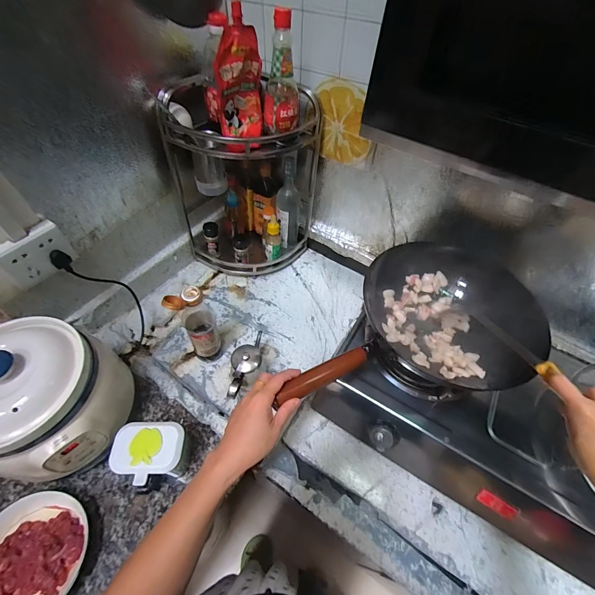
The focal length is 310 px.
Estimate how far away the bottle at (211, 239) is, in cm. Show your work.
Edge pixels: (210, 221), (211, 256)
Actual size ≈ 9.8 cm
Apparent size = √((211 − 210)² + (256 − 221)²) = 35 px
Distance from the camera = focal length × actual size ÷ apparent size = 310 × 9.8 ÷ 35 = 86.8 cm
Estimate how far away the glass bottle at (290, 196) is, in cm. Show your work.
Edge pixels: (288, 155), (288, 248)
Actual size ≈ 24.7 cm
Apparent size = 248 − 155 = 93 px
Distance from the camera = focal length × actual size ÷ apparent size = 310 × 24.7 ÷ 93 = 82.3 cm
